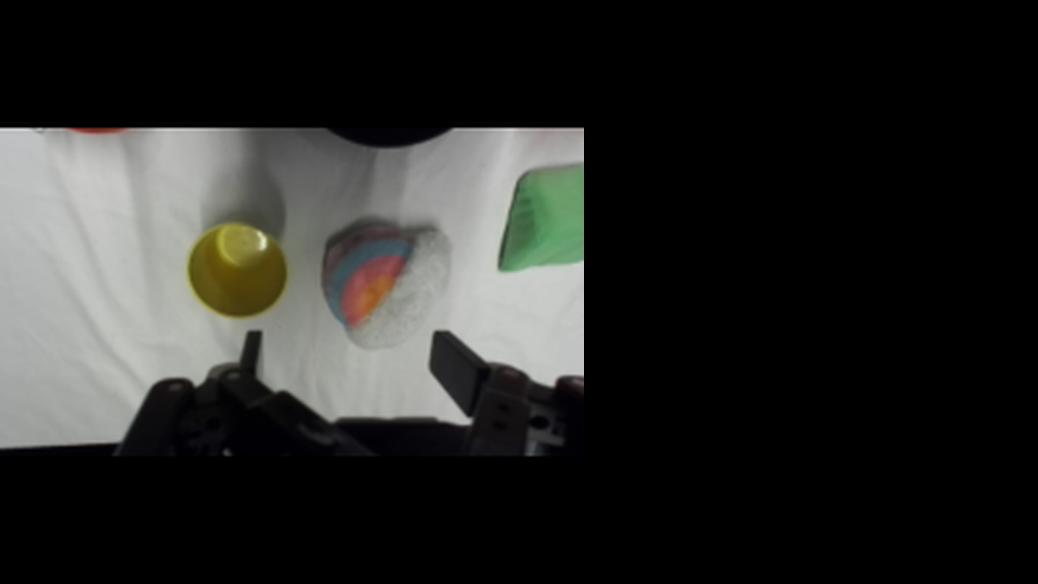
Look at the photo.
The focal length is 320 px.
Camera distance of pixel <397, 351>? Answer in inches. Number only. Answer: 14.9
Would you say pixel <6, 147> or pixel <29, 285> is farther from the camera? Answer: pixel <29, 285>
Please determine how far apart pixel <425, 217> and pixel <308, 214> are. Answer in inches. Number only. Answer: 4.6
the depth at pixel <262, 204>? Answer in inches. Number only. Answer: 11.9
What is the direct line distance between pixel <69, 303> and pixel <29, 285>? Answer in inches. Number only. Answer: 1.6
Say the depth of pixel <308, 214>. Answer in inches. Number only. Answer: 12.1
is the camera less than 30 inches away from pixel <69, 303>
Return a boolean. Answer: True
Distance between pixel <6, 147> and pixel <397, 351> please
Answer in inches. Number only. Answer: 17.1
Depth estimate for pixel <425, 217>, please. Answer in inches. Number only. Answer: 12.4
